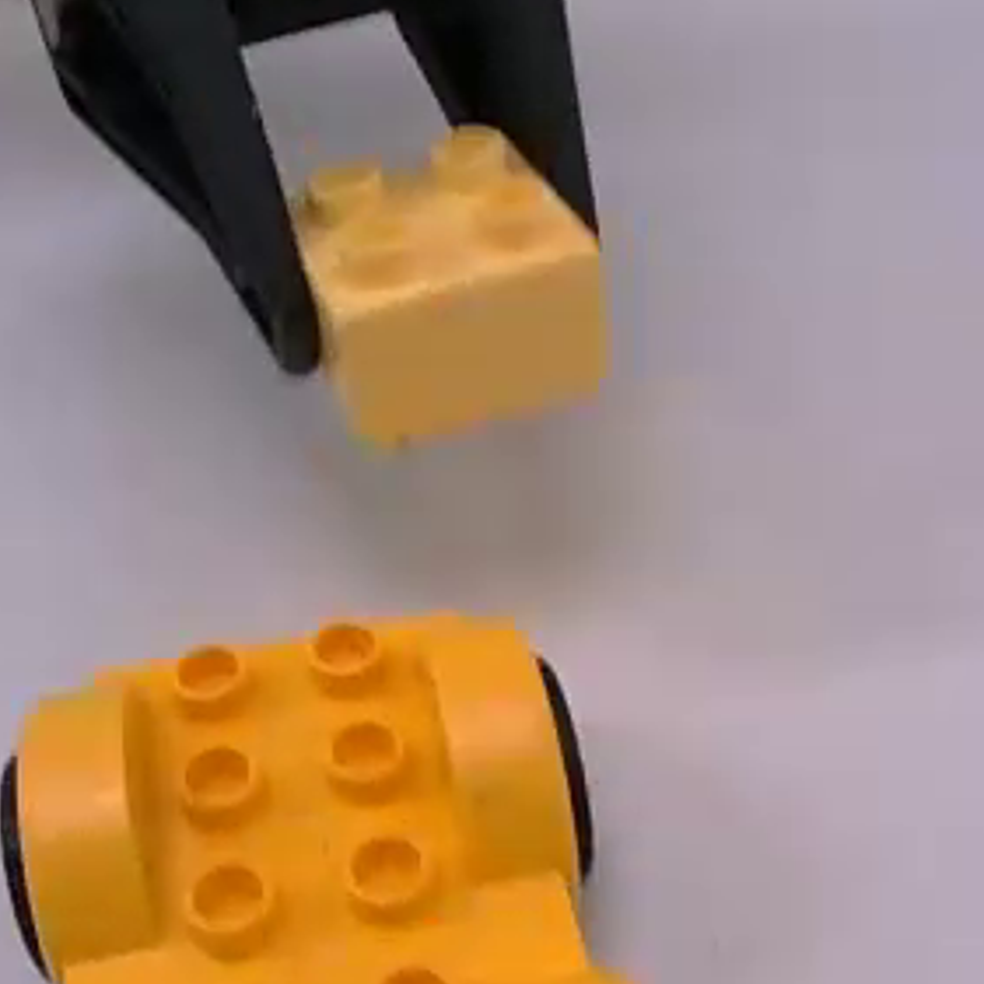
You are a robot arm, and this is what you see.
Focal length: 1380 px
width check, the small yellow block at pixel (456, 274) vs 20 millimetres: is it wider Yes.
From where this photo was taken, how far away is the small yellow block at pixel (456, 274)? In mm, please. 155 millimetres.
